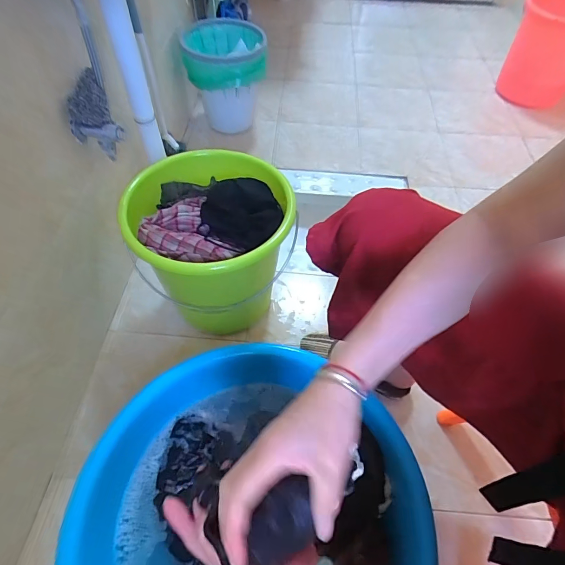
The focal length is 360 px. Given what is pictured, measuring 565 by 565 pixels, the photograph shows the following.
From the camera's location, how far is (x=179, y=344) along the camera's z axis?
0.816 metres

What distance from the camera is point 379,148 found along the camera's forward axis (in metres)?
1.260

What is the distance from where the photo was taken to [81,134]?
2.128 ft

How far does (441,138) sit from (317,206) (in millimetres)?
541

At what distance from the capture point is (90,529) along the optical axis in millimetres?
528

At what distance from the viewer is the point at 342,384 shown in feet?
0.964

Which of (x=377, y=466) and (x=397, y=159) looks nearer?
(x=377, y=466)

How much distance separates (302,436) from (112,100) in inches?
31.40

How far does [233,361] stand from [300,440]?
365 millimetres

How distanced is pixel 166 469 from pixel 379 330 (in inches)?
18.50

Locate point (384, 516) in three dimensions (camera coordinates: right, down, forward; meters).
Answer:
(0.152, 0.349, 0.531)

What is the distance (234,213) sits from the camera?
63.6cm

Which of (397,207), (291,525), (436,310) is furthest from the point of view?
(397,207)

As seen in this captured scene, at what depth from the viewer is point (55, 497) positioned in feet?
2.103

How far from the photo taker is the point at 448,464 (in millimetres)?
678

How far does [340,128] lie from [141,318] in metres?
0.962

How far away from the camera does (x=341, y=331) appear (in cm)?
52.9

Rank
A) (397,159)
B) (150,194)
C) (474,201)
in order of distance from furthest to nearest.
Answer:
(397,159) > (474,201) > (150,194)

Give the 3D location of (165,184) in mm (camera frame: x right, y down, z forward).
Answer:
(-236, -199, 720)

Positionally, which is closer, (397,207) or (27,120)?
(397,207)

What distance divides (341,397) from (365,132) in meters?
1.216

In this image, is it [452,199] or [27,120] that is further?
[452,199]

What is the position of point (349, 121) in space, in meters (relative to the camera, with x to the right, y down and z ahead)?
(0.247, -0.595, 1.320)
